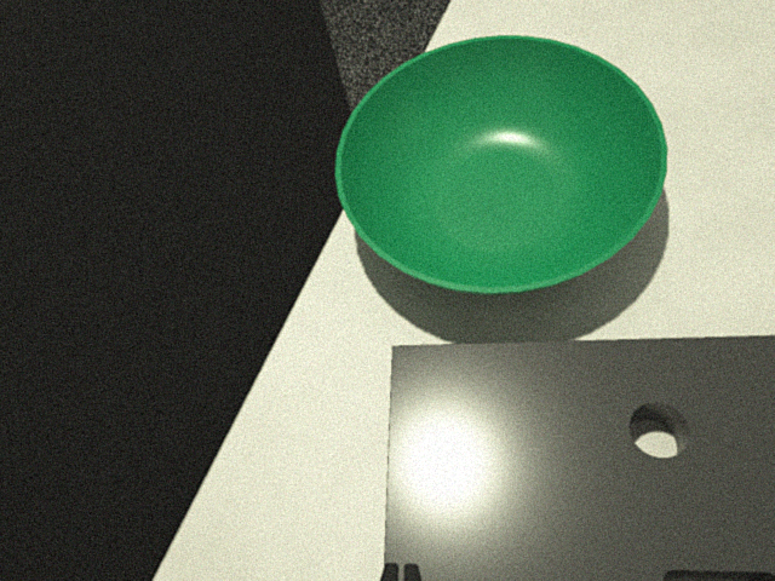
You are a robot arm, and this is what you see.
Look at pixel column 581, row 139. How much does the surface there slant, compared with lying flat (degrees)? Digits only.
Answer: 41
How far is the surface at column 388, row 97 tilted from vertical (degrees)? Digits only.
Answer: 24
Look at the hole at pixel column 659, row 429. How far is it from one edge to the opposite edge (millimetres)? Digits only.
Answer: 25
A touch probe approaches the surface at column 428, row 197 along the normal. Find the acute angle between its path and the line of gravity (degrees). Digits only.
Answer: 7
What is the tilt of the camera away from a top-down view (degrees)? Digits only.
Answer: 30
